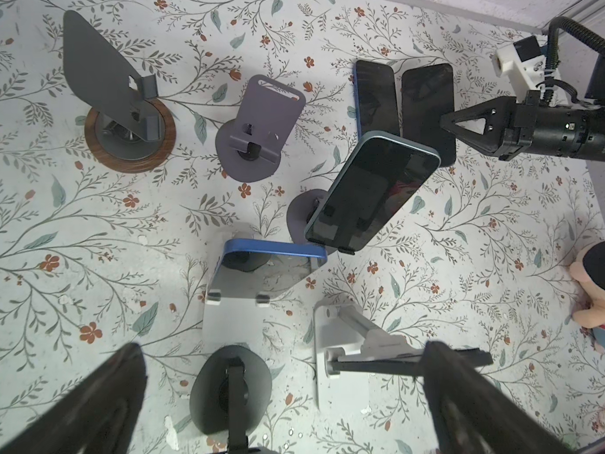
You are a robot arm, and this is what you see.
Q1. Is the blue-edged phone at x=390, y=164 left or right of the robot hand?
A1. Right, I think.

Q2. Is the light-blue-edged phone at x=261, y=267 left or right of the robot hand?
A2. Left, I think.

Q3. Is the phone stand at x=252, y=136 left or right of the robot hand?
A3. Left, I think.

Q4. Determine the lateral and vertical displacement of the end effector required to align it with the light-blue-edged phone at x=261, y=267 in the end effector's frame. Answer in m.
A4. Move 0.017 m to the left and 0.053 m down.

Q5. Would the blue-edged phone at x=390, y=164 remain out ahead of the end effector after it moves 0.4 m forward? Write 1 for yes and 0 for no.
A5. 0

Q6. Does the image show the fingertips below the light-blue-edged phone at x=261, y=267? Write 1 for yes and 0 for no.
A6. 1.

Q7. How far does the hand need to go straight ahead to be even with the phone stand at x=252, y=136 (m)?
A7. The phone stand at x=252, y=136 is 0.255 m ahead.

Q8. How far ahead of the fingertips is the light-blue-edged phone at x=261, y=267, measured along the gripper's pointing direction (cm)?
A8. Approximately 10.5 cm.

